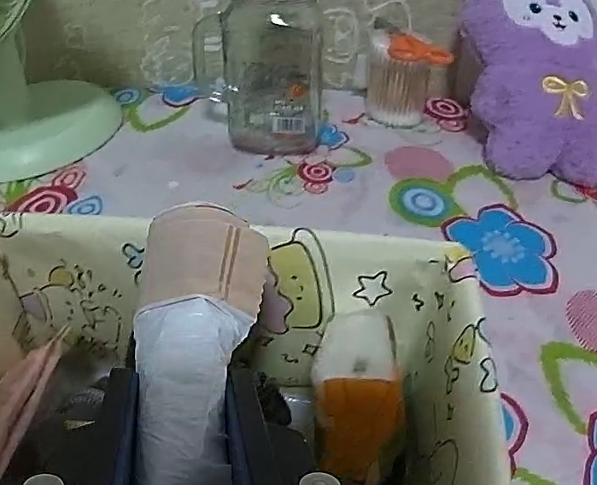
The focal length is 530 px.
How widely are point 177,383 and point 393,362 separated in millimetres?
68

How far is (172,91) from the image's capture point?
0.502m

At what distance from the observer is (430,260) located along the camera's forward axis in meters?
0.179

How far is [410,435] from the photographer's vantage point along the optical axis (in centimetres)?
17.3

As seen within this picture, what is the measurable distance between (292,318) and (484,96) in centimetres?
29.7

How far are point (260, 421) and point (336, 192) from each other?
0.286 m

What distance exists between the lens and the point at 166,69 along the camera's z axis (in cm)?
51.0

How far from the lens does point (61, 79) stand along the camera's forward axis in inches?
20.14

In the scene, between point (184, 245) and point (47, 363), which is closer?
point (184, 245)

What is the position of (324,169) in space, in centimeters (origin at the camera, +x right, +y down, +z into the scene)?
(2.0, -5.5, 39.8)

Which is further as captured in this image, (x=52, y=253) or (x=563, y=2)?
(x=563, y=2)

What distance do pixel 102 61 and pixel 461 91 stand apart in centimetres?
37.1

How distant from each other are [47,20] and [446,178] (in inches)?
16.48

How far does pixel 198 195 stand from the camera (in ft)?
1.202

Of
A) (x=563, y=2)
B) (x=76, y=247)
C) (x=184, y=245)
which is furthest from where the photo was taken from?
(x=563, y=2)

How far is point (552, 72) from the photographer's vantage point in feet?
1.208

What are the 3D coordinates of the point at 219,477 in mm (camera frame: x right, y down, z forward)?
(-14, 46, 96)

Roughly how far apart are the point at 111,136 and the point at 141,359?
362 millimetres

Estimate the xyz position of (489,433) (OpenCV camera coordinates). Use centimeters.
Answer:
(5.2, 4.8, 12.5)

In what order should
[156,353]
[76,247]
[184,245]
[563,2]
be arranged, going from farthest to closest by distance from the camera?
[563,2] > [76,247] > [184,245] > [156,353]

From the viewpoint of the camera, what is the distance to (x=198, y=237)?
134 millimetres

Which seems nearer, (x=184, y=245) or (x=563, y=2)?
(x=184, y=245)

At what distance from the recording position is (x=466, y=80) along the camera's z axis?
47.6cm
